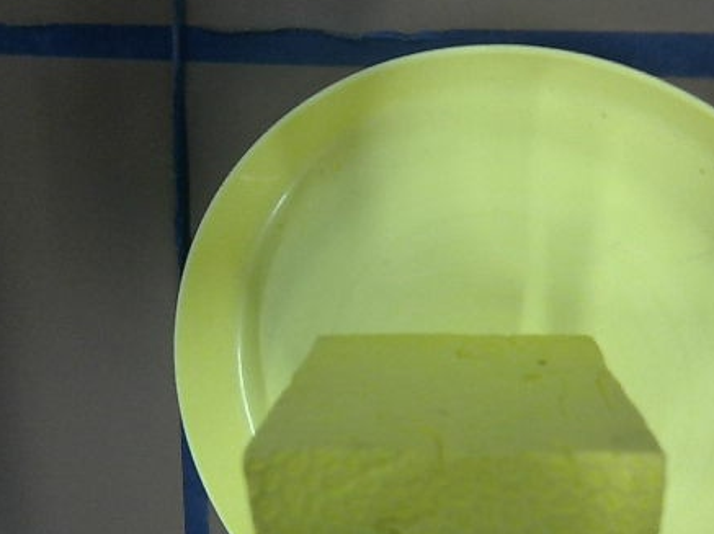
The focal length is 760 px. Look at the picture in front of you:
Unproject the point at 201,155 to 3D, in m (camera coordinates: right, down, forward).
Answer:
(-0.048, -0.034, 0.238)

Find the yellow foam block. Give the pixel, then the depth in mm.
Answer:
[459, 511], 111 mm

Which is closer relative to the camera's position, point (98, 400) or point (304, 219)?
point (304, 219)

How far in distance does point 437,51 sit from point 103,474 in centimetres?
20.0

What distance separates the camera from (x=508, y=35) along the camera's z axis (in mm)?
193

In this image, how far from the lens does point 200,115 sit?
234mm

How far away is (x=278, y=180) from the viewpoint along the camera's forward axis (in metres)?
0.218

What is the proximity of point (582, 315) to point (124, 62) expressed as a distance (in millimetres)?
158

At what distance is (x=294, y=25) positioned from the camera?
0.216m

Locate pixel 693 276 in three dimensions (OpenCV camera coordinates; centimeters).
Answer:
(8.5, 0.2, 18.6)

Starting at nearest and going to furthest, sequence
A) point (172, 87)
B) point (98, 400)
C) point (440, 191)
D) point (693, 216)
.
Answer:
point (693, 216)
point (440, 191)
point (172, 87)
point (98, 400)

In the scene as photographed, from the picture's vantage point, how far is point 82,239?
26.4 cm

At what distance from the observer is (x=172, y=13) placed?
0.755ft

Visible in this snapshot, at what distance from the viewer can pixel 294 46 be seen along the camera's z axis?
0.217 meters

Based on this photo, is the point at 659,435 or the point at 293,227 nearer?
the point at 659,435

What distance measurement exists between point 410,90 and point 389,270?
0.051 m

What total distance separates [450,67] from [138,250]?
124mm

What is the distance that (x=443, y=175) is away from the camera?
205 millimetres
